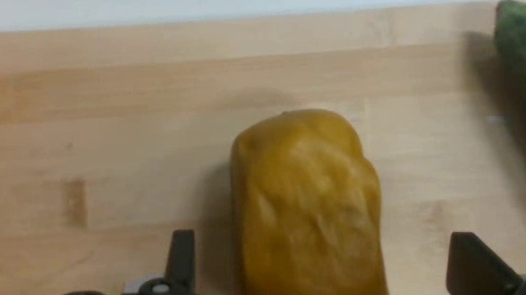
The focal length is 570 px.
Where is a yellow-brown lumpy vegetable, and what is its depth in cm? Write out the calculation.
Pixel: (306, 192)
Opposite edges: (238, 231), (379, 219)
Span in the image = sqrt((379 - 238)^2 + (231 - 219)^2) = 142 px
Actual span: about 5.2 cm
Distance = focal length * actual span / span in the image = 570 * 5.2 / 142 = 20.9 cm
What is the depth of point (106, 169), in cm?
26.3
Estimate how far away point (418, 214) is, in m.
0.264
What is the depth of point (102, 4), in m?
0.286
